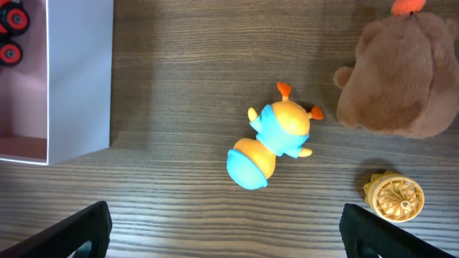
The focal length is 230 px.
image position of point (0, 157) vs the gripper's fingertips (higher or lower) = higher
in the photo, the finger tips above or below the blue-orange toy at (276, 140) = below
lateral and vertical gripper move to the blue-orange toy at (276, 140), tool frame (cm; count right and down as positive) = 5, 4
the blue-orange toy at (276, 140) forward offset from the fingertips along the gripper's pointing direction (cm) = 14
